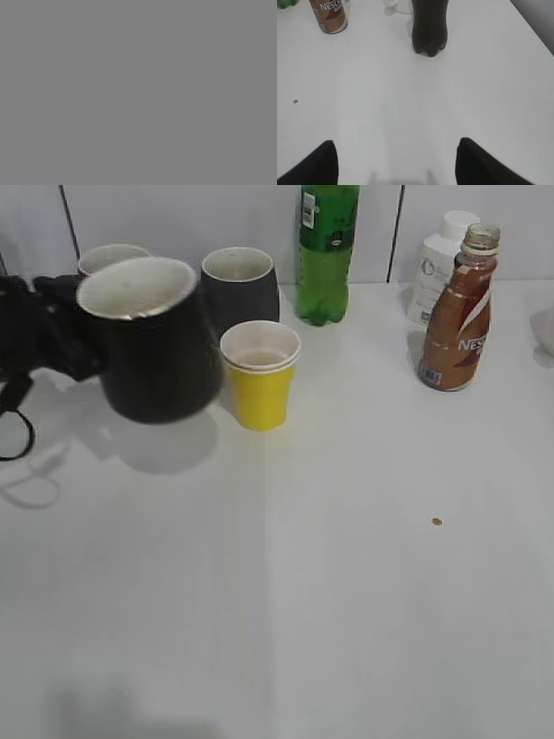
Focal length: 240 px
Q: Alignment to the cola bottle located at (429, 27), two components please: lateral and vertical. Report lengths in m. Leave out the unit. Positive means right and down.
A: 0.049, -0.037
Q: How far is the cola bottle located at (429, 27) from me, looking through this camera in m? Leave out the unit.
A: 0.332
